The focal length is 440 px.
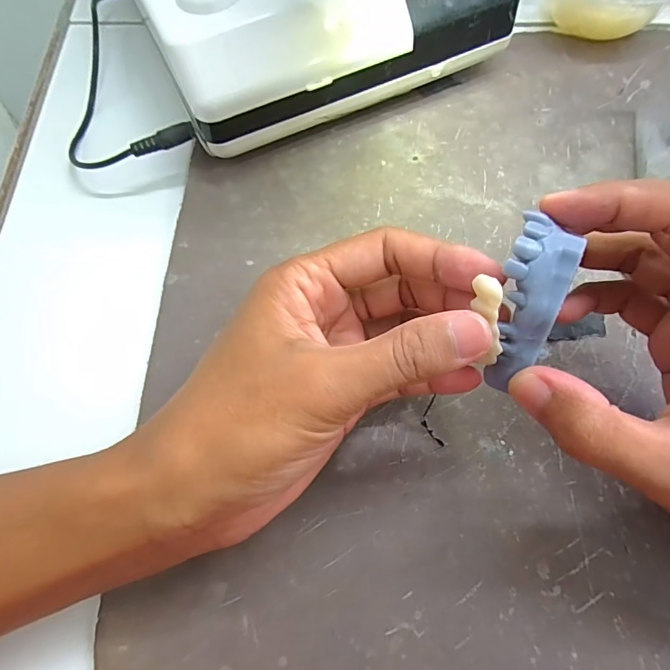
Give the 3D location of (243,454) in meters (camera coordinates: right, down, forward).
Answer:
(-0.026, 0.035, 0.129)

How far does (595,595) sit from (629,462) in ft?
0.297

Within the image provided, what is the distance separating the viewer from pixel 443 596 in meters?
0.180

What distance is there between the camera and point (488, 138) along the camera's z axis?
0.266 meters

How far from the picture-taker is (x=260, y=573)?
188mm

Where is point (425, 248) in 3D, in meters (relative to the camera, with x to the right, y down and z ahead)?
(0.032, -0.030, 0.152)

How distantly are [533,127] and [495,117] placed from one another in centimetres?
2.4

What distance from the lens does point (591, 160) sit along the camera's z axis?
25.6cm

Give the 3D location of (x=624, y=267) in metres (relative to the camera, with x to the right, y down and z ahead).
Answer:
(0.122, -0.028, 0.177)

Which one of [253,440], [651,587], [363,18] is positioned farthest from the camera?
[363,18]

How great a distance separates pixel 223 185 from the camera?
0.854ft

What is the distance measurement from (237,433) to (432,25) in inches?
9.16

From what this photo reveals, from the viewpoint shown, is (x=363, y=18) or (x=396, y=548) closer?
(x=396, y=548)

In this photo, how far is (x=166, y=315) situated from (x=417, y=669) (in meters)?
0.195

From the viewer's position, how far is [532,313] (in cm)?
13.4

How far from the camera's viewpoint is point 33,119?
0.291m

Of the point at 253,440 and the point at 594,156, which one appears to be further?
the point at 594,156

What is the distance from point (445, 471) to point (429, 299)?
0.083 meters

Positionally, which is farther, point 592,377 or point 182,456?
point 592,377

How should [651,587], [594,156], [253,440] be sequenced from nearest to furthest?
[253,440], [651,587], [594,156]

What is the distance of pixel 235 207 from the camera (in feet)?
0.839

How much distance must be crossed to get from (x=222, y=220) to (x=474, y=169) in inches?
5.88

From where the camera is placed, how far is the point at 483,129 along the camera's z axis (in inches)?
10.58
